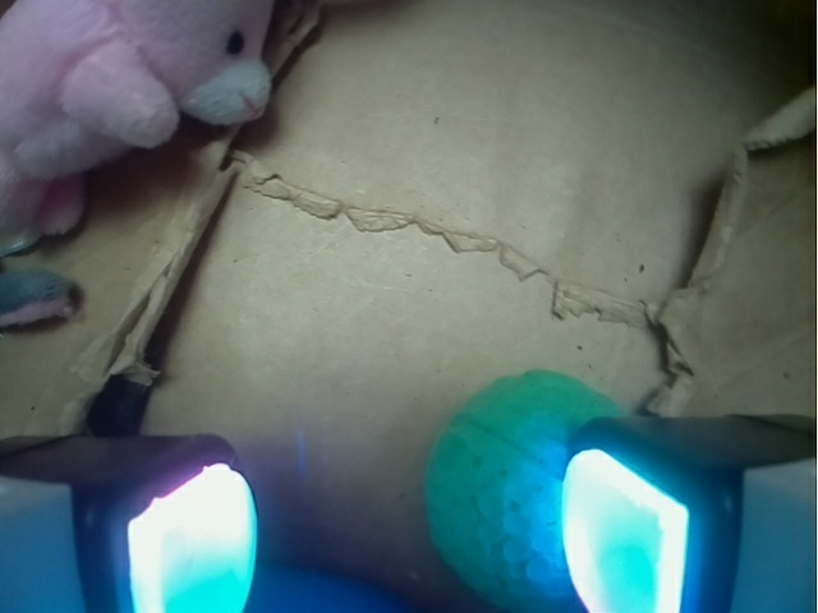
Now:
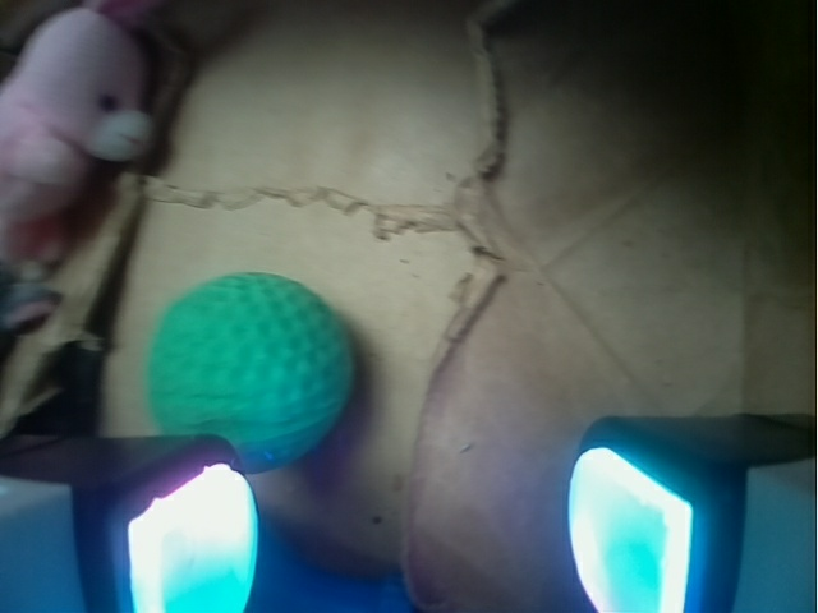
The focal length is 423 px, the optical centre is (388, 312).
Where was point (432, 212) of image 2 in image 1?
[621, 303]
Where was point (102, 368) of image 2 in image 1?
[149, 406]
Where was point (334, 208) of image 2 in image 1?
[504, 267]
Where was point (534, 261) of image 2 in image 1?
[715, 379]
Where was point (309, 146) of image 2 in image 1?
[481, 181]
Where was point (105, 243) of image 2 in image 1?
[179, 239]
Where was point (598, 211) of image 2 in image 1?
[771, 343]
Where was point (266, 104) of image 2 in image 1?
[424, 107]
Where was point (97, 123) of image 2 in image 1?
[213, 67]
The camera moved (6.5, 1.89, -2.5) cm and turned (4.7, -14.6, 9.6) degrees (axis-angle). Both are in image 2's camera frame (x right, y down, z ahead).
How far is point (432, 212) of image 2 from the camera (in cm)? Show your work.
Match in image 1: (621, 303)
Lens distortion: small
Corrected for the turn = (621, 303) rotated by (-4.7, 14.6, -9.6) degrees = (784, 283)
Shift in x = 784 - 432 = 352 px
Pixels from centre = 784 - 388 = 396 px
Depth = (focal length * move right - pixels from centre * move ahead) / shift = (423 * 6.5 - 396 * (-2.5)) / 352 = (2749.5 - (-990)) / 352 = 3739.5 / 352 = 10.6 cm
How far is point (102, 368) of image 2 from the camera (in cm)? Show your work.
Match in image 1: (149, 406)
Lens distortion: too large to triangulate
Depth by eye: about 13.0 cm
